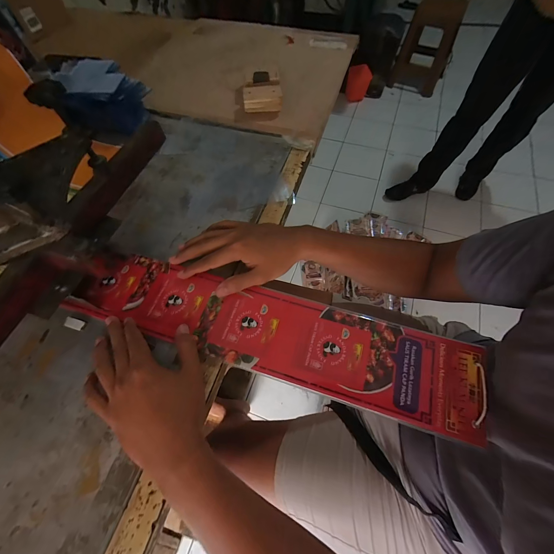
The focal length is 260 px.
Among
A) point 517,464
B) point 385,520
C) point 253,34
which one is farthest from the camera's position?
point 253,34

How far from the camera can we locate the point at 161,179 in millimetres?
478

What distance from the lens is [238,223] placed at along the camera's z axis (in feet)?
1.289

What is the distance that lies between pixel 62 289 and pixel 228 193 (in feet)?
0.905

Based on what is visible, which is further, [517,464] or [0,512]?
[0,512]

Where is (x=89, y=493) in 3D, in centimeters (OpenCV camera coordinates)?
(-18.8, 21.7, 26.5)

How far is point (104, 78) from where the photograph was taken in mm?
506

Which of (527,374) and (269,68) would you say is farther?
(269,68)

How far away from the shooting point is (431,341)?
32.2 centimetres

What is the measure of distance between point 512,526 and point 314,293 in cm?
38.7

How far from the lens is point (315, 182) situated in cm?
170.9

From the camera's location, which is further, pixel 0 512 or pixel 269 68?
pixel 269 68

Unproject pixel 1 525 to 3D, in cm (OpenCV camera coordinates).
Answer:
(-26.5, 23.9, 25.3)

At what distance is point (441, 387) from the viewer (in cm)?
29.8

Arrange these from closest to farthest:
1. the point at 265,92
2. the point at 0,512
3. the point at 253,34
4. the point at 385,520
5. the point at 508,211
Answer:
the point at 0,512, the point at 385,520, the point at 265,92, the point at 253,34, the point at 508,211

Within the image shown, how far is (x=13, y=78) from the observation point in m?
0.413

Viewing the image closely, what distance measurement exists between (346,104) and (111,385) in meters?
2.506

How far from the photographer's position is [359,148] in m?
1.950

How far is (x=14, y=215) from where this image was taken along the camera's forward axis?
25.3 centimetres

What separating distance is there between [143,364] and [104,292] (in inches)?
5.96

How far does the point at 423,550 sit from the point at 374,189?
1.752m

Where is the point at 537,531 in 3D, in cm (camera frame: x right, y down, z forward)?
(19.6, 19.2, 19.9)

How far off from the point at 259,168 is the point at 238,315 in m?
0.287
